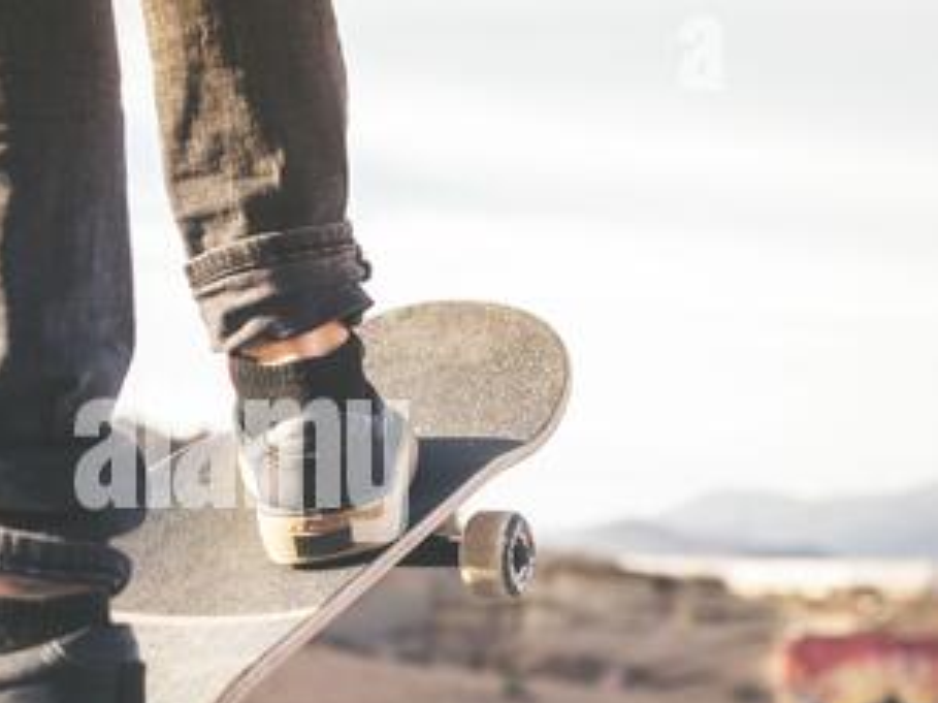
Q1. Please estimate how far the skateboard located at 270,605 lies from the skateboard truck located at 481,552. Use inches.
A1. 5.9 inches

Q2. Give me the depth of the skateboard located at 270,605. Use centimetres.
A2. 198.9 centimetres

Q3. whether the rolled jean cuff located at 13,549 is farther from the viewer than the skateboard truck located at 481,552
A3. No

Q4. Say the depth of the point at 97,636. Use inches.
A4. 68.8 inches

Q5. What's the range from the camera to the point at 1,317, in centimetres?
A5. 169.7 centimetres

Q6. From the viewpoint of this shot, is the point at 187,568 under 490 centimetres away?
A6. Yes

